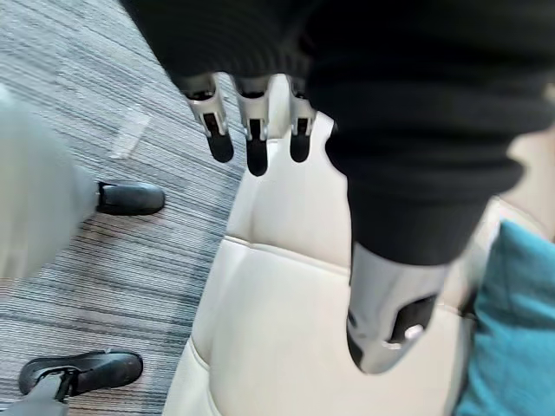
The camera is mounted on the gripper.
what is distance of the blue cushion at 512,329 to the camera
(in cm) Leave out the unit.
32.2
If I'm looking through this camera, how far away is the spot at pixel 66,139? (in cm) Leave out the unit.
50.9
Can you tell me which is farther away, the spot at pixel 285,181 or the spot at pixel 394,322?
spot at pixel 285,181
Determine the distance from the spot at pixel 285,181 to the spot at pixel 394,322. (in cm) Leave out the unit.
30.0
Say the depth of the spot at pixel 282,395. (in cm) Leave out the unit.
26.6
